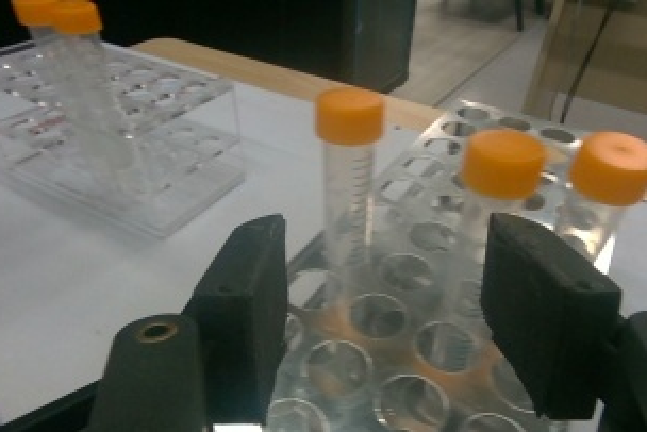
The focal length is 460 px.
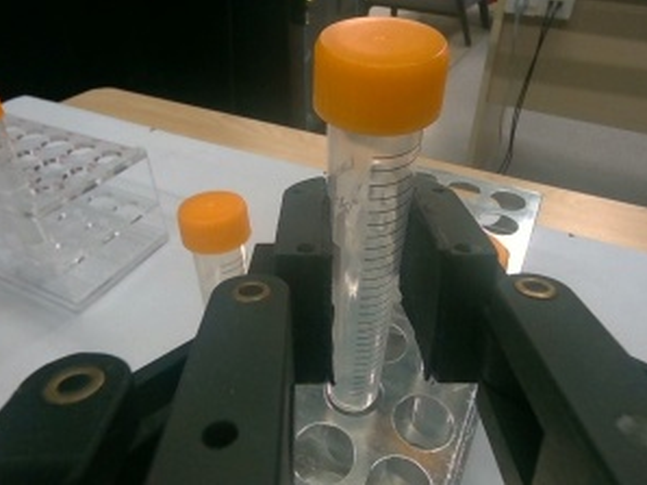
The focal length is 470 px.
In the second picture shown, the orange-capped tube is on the left.
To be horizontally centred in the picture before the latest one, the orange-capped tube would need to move left.
